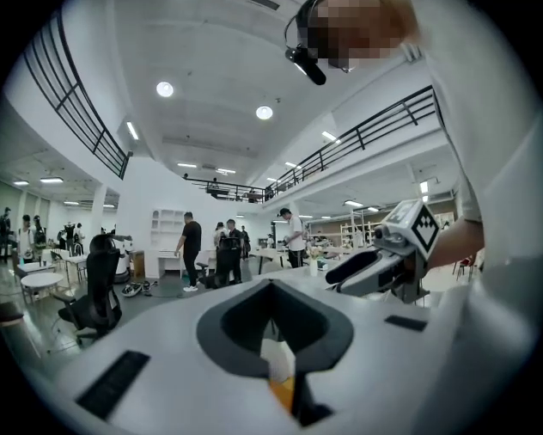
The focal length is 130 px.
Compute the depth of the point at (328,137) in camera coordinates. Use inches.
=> 209.3 in
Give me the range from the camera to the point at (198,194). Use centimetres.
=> 387.1 cm
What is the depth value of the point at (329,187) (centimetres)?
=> 324.6 cm
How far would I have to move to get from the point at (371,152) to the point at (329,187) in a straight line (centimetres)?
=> 136.0 cm
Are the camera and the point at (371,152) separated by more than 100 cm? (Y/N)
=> Y
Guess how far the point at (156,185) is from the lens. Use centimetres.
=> 313.8 cm
